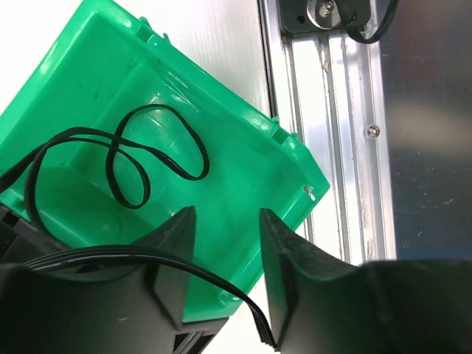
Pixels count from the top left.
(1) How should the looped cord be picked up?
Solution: Pinch one strand and lift gently
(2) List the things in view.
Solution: Green bin, black cord, gripper fingers, metal rail, screws
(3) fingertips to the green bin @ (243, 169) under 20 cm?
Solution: yes
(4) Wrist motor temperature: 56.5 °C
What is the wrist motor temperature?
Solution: The wrist motor temperature is 56.5 °C.
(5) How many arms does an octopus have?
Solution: Eight arms
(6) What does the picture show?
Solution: A dark two-fingered gripper is above a green plastic bin with a looped black cord in it, next to a silver metal rail.
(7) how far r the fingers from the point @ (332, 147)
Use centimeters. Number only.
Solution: 12.4
